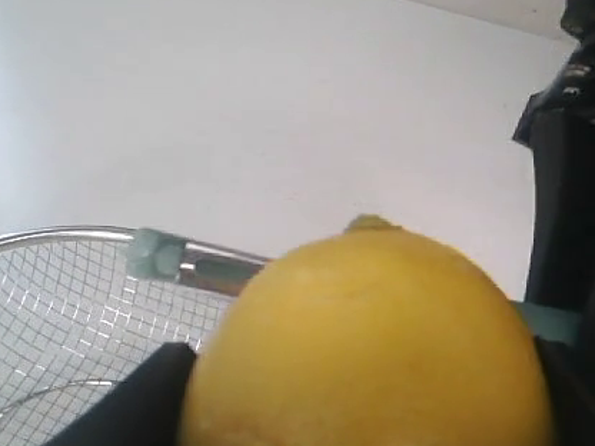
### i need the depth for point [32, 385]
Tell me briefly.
Roughly 33.8 cm.

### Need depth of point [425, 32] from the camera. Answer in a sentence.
Point [425, 32] sits about 62.8 cm away.

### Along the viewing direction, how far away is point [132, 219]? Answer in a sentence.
It's 43.9 cm away.

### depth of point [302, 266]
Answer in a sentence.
It's 10.4 cm away.

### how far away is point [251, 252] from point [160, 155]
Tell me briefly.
Looks like 10.7 cm.

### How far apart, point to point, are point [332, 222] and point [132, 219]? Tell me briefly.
~12.3 cm

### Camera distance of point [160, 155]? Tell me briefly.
About 48.4 cm from the camera.

